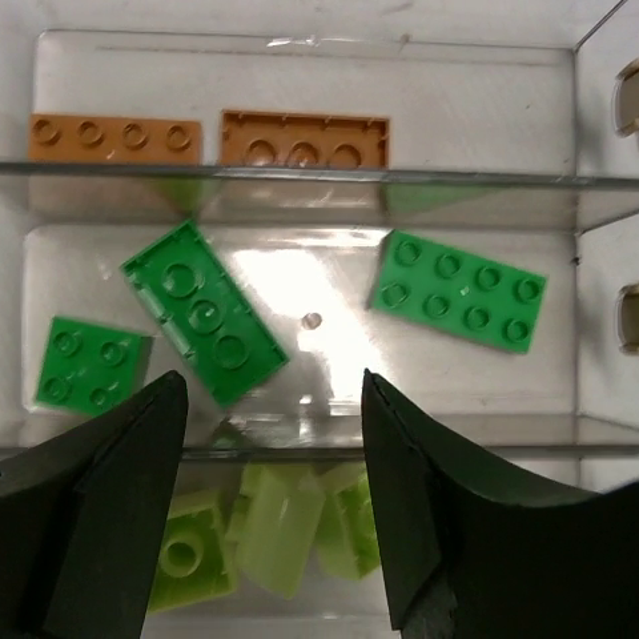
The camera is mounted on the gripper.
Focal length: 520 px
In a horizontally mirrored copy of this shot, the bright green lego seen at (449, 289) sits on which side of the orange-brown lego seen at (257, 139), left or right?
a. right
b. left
b
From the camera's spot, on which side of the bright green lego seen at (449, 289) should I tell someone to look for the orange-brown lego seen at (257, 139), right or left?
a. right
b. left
b
